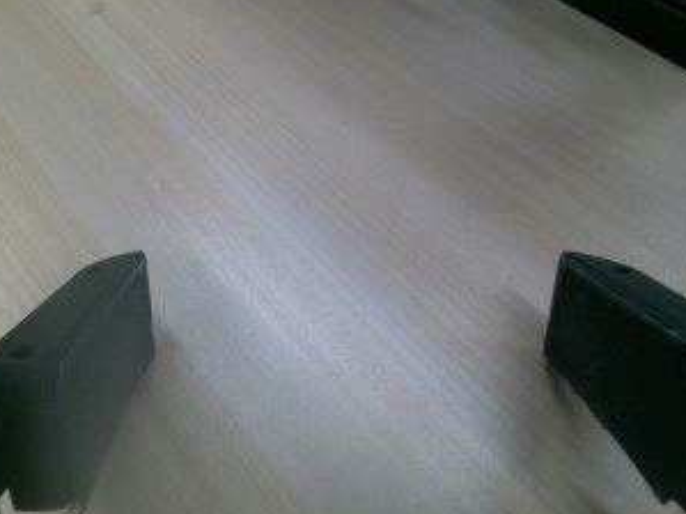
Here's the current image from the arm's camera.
the spot at (517, 161) / the spot at (8, 196) distance (m): 0.127
d_depth(the spot at (370, 193), the spot at (67, 377)) (m): 0.063
farther from viewpoint the spot at (81, 466) vs the spot at (503, 86): spot at (503, 86)
the spot at (517, 161) depth (from camera) (m): 0.128
